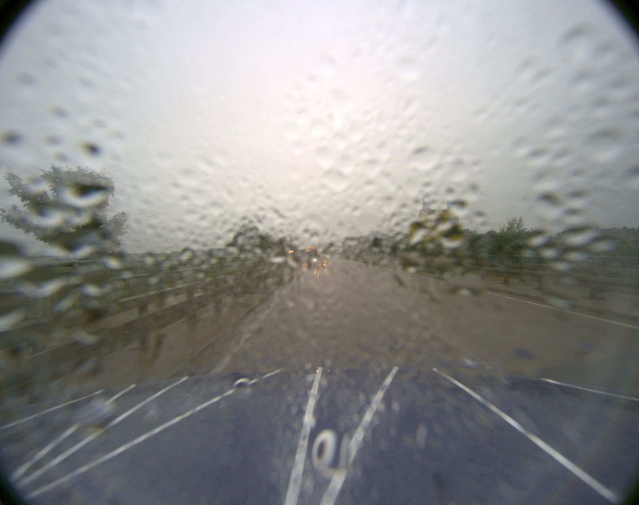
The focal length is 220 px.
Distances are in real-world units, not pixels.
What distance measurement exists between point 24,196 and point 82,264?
3344mm

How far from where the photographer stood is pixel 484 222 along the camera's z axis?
50.5ft

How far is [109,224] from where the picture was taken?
11.3 metres

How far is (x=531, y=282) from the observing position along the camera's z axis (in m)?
7.24

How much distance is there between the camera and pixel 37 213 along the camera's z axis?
9.02 m

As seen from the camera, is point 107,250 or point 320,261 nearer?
point 107,250

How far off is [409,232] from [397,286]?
27.0 feet

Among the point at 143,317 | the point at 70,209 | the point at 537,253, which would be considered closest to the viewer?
the point at 143,317

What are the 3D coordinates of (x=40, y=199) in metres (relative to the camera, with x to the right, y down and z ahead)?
(-11.28, -2.24, 9.02)

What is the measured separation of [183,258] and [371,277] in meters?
13.7

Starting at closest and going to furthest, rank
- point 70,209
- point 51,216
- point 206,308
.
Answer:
point 206,308, point 70,209, point 51,216

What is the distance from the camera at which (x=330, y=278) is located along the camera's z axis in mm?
14641

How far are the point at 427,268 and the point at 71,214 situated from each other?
17531 mm

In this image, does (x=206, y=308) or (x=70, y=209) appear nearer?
(x=206, y=308)

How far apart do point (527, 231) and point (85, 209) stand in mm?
27889

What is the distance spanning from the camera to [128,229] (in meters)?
11.0

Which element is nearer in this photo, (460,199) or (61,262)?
(61,262)

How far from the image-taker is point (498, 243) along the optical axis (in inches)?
767

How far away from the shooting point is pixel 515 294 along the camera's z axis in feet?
24.6

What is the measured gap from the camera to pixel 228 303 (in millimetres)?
7231

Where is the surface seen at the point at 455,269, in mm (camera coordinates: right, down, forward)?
(6783, 744, 11310)

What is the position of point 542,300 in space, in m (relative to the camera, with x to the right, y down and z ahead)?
(6.58, 1.33, 6.64)

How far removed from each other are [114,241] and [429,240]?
1925 centimetres
